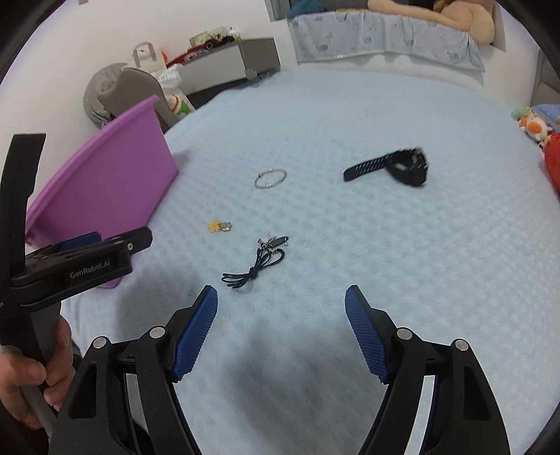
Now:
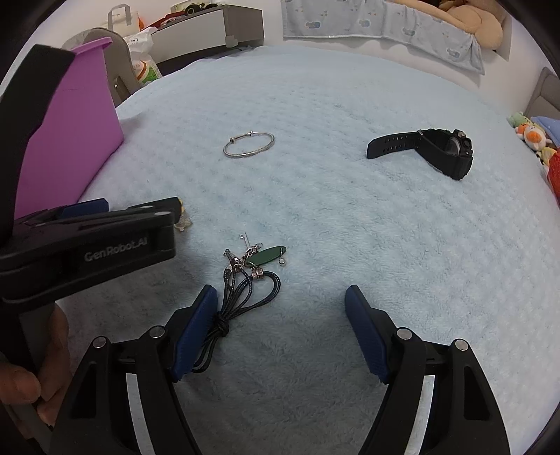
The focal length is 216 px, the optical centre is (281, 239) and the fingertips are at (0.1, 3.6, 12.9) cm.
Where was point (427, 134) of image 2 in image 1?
[395, 155]
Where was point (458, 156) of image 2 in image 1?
[410, 170]
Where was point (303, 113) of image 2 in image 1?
[307, 150]
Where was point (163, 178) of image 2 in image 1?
[217, 201]
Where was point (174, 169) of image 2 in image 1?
[224, 196]
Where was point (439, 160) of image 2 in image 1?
[398, 175]
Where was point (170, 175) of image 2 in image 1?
[222, 199]
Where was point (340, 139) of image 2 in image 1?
[328, 169]
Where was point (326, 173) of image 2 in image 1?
[316, 194]
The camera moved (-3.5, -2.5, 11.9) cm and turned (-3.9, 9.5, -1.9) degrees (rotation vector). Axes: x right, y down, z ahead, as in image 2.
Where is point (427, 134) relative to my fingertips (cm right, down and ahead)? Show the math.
Same point in image 1: (395, 155)
Lens distortion: too large to triangulate
Depth by eye ~ 17.9 cm
Right of the camera ~ 16.5 cm
Down from the camera ~ -11.8 cm
From the fingertips = (right, down, depth) - fingertips = (16.5, -11.8, 17.9) - (0.1, 3.6, 12.9) = (16.4, -15.4, 5.0) cm
Between the fingers? no
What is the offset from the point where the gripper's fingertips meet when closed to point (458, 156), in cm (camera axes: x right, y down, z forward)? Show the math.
Same point in image 1: (410, 170)
Lens distortion: too large to triangulate
Depth by eye ~ 14.6 cm
Right of the camera ~ 17.4 cm
Down from the camera ~ -8.1 cm
From the fingertips = (right, down, depth) - fingertips = (17.4, -8.1, 14.6) - (0.1, 3.6, 12.9) = (17.3, -11.7, 1.7) cm
Between the fingers? no
